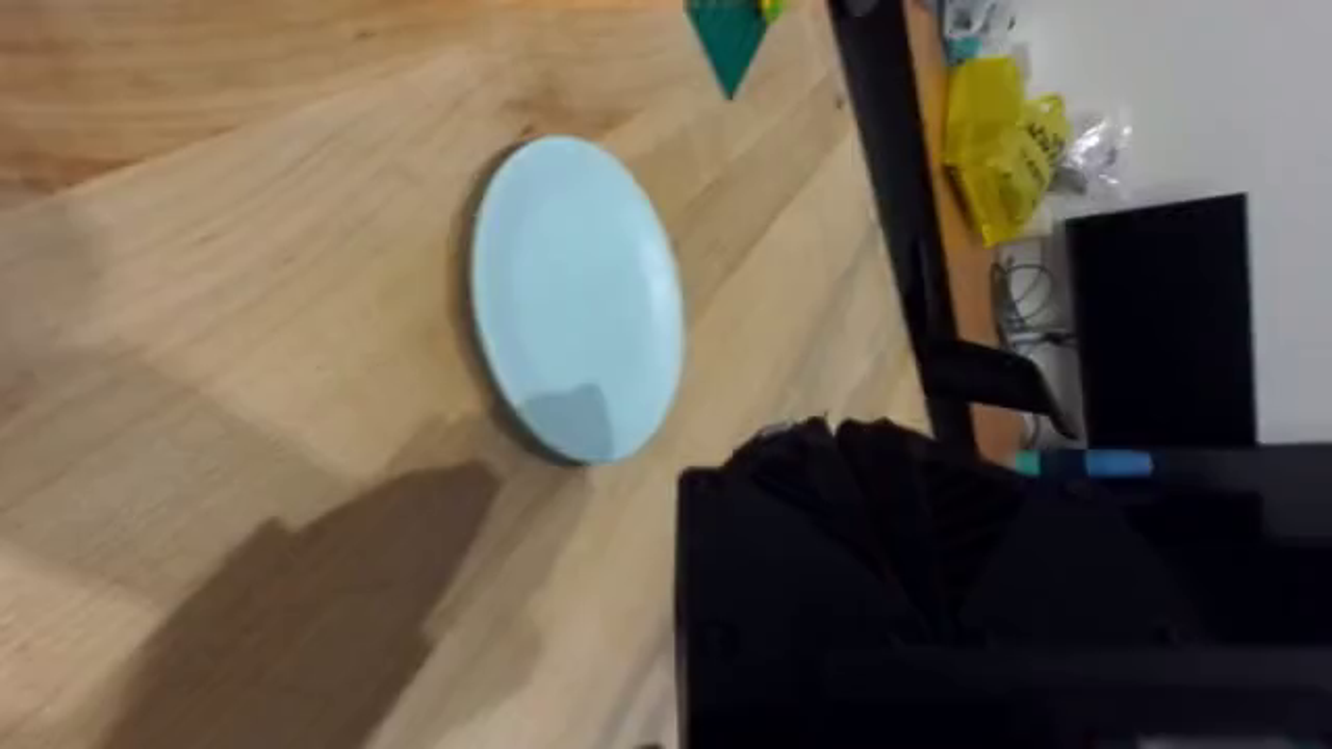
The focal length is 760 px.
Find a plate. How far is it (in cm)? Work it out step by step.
Pixel: (579, 294)
Endpoints: (572, 138), (572, 465)
Apparent span = 465 − 138 = 327 px
True span ≈ 11.4 cm
Depth = focal length × true span ÷ apparent span = 760 × 11.4 ÷ 327 = 26.5 cm
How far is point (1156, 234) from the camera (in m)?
1.777
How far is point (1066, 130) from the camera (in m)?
1.748
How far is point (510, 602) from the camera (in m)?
0.233
